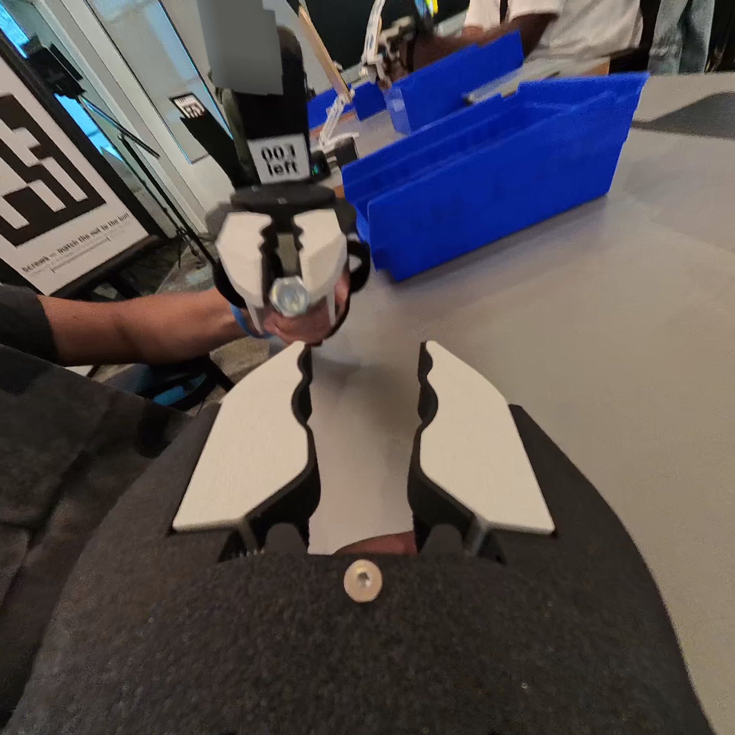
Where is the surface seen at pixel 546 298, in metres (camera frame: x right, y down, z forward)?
(0.162, -0.062, 0.278)

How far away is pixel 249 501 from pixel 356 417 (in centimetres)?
19.6

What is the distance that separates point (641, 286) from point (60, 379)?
0.531 m

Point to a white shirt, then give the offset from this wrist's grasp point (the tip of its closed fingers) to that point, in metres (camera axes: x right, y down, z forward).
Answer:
(577,28), offset (0.616, -0.986, 0.762)

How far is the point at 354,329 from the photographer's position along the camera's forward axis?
34.6 cm

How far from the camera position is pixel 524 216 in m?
0.353

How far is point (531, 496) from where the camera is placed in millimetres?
66

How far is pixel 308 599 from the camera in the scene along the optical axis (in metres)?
0.047

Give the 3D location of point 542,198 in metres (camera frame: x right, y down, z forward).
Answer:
(0.195, -0.188, 0.343)

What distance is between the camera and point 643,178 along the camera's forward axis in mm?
354

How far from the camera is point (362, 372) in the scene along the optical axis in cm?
29.5

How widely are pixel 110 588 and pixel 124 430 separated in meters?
0.354

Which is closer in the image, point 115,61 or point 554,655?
point 554,655

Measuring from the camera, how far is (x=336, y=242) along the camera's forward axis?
0.538 ft

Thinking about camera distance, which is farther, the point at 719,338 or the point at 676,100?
the point at 676,100

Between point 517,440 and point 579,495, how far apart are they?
0.68 inches

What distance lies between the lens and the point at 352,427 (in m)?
0.254

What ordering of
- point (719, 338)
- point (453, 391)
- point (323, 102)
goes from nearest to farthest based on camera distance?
point (453, 391), point (719, 338), point (323, 102)
